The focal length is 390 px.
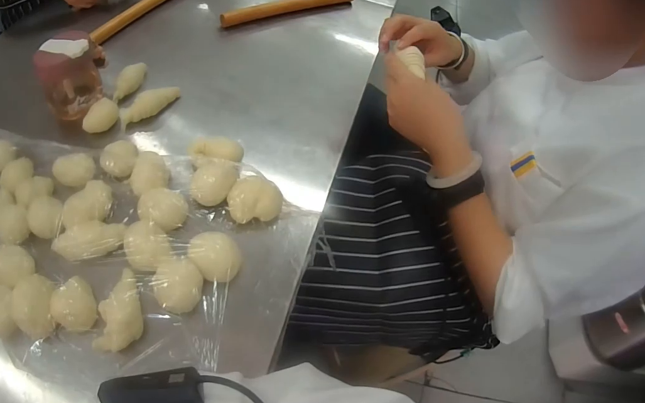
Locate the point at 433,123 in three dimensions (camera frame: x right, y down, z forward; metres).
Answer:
(0.122, -0.086, 0.405)

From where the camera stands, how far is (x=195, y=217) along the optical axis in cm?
37.6

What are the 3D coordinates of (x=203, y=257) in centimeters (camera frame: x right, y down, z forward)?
(-10.9, 5.1, 33.7)

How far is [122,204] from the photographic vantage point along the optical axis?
35.5 centimetres

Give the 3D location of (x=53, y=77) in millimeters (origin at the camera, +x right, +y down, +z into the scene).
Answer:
(-344, -163, 385)

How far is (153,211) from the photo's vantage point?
1.155 feet

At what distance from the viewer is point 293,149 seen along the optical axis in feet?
1.540

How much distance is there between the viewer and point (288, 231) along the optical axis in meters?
0.400

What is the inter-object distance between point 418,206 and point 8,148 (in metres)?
0.529

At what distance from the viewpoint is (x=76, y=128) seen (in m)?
0.440

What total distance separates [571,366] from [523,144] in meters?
1.009

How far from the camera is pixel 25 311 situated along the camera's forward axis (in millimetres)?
261

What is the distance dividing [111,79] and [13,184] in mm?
245

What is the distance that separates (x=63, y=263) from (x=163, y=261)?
111 millimetres

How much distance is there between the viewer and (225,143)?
427 mm

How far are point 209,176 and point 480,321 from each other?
0.463 metres

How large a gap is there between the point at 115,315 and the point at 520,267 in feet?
1.355

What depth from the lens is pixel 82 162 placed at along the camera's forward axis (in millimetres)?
372
